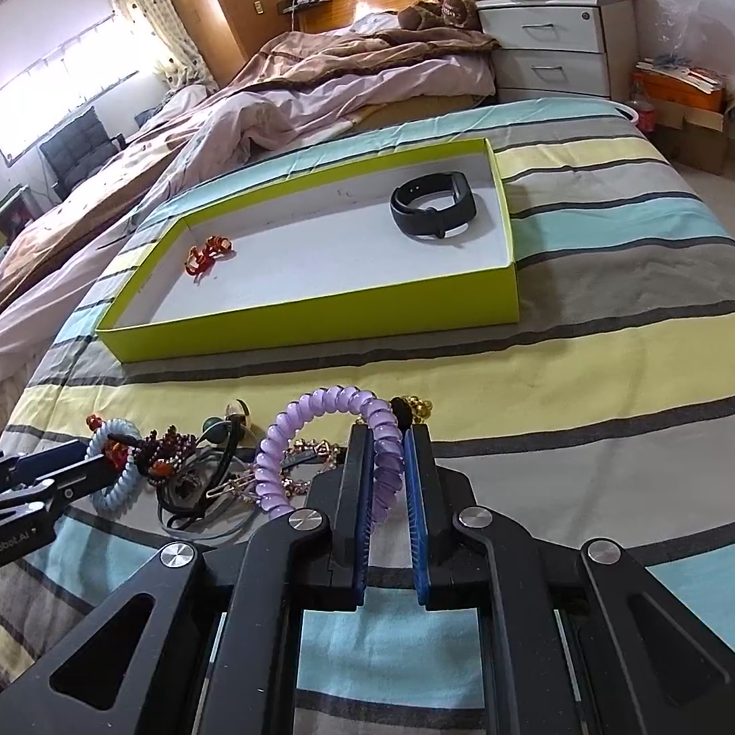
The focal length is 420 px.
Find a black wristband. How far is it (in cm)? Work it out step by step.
Position in the image: (412, 220)
Opposite edges: (393, 218), (472, 195)
Apparent size = sqrt((472 - 393)^2 + (218 - 195)^2) = 82 px
Actual size: about 5.1 cm
Distance = focal length * actual size / apparent size = 420 * 5.1 / 82 = 26.1 cm
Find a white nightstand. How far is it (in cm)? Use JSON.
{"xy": [562, 44], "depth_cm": 88.1}
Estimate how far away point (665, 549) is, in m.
0.101
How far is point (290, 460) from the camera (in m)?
0.170
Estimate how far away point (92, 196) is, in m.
1.147
